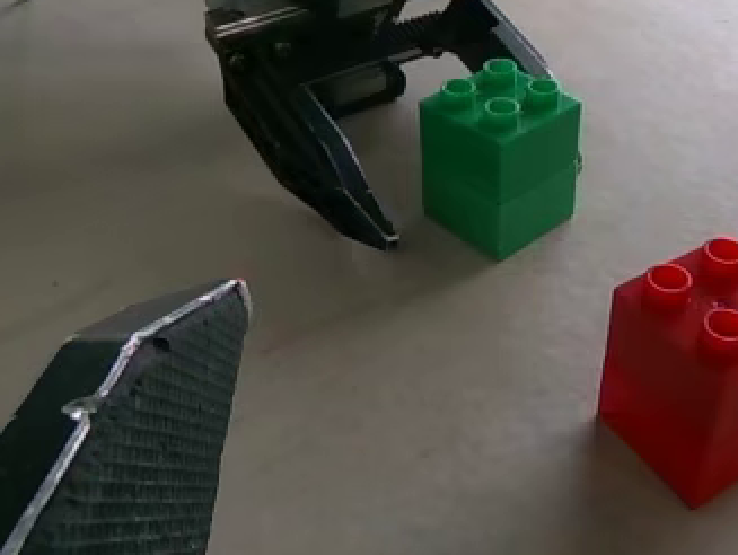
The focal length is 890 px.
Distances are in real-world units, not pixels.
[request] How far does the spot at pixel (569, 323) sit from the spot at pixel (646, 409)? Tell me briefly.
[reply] Just about 1.8 inches.
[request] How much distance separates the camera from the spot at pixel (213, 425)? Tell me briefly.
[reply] Close to 3.8 inches.
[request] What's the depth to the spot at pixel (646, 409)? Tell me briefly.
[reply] Somewhere near 7.2 inches.
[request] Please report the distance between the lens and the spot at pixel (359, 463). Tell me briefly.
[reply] Depth: 7.8 inches.
